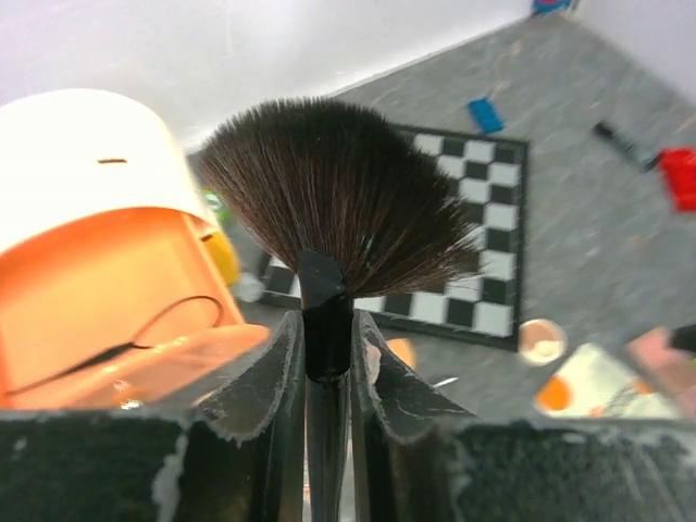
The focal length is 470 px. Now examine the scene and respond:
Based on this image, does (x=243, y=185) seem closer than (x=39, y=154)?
Yes

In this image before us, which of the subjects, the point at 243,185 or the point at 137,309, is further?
the point at 137,309

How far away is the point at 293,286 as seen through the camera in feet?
1.842

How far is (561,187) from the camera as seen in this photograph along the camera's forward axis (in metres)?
0.645

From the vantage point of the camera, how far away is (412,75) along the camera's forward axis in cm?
77.5

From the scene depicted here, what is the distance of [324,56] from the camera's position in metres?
0.720

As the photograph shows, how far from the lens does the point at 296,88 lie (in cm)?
74.0

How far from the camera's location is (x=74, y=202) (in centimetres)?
34.5

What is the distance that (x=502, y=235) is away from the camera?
58.6 cm

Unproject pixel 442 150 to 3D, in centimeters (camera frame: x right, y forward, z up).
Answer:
(13.1, 66.1, 15.4)

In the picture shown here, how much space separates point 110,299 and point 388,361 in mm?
353

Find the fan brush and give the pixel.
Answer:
(340,207)

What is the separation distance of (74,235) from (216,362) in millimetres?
176

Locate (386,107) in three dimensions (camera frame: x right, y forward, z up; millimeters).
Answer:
(60, 740, 241)

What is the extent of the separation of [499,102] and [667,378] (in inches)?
17.68

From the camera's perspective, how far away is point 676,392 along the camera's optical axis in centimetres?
49.8

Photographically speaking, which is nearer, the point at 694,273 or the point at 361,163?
the point at 361,163

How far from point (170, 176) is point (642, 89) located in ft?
2.370
